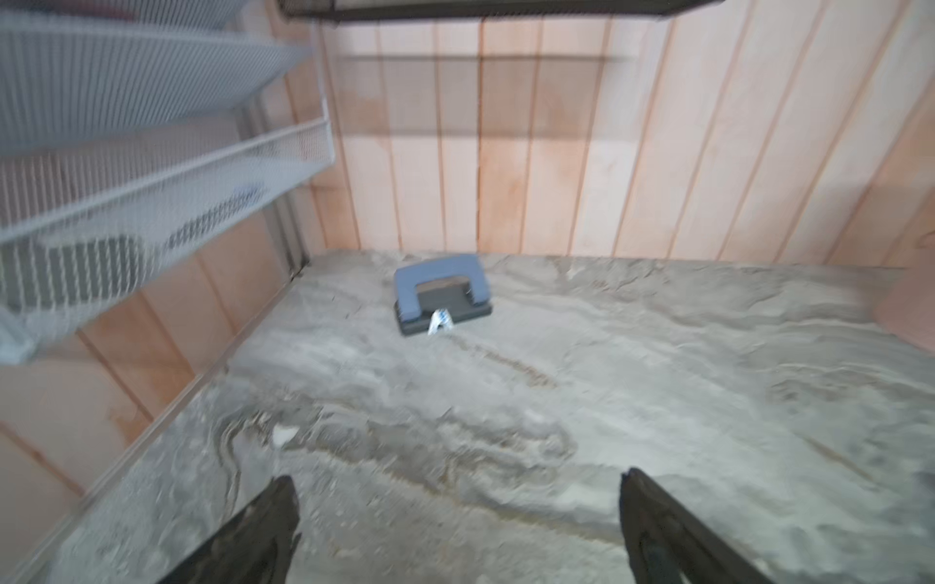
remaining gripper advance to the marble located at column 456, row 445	11.0 centimeters.
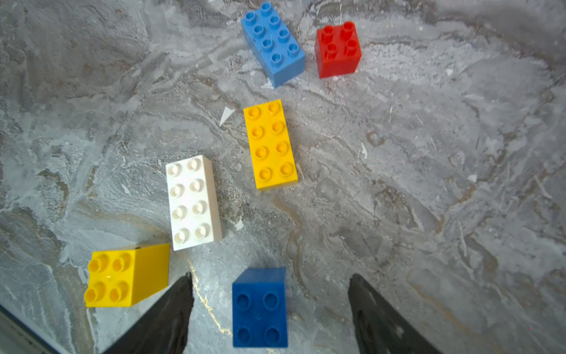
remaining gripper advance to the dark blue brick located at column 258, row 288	1.3 centimeters.
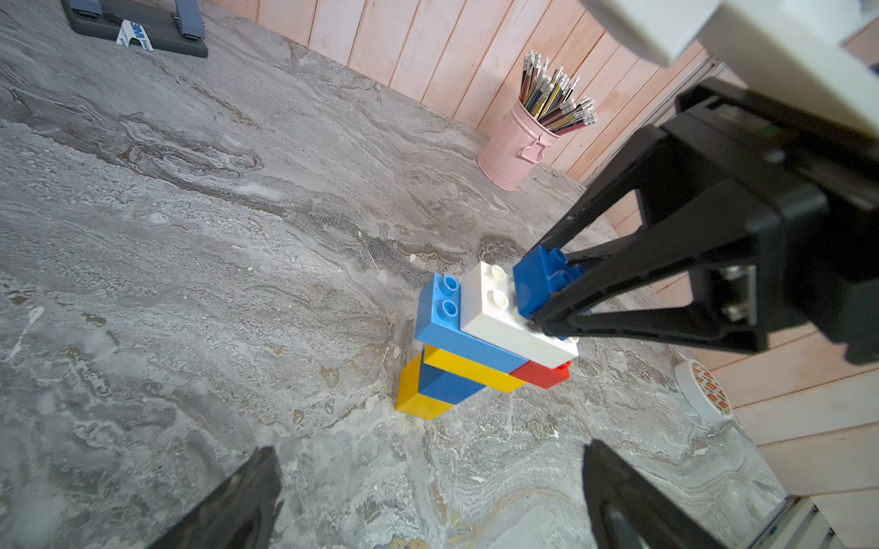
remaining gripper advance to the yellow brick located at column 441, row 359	6.3 centimeters.
